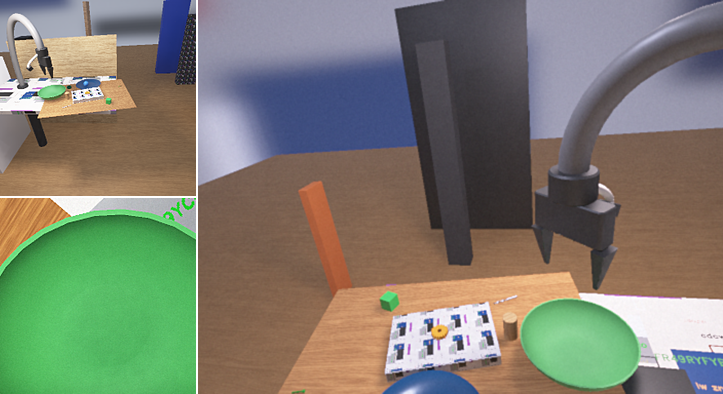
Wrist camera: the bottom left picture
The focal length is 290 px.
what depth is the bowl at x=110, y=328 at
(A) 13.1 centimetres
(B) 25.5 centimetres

B

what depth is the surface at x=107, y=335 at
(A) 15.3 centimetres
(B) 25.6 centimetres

B

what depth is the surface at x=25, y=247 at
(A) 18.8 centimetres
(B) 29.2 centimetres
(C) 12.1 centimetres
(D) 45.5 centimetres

A

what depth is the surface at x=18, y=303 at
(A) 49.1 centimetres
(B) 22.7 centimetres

B

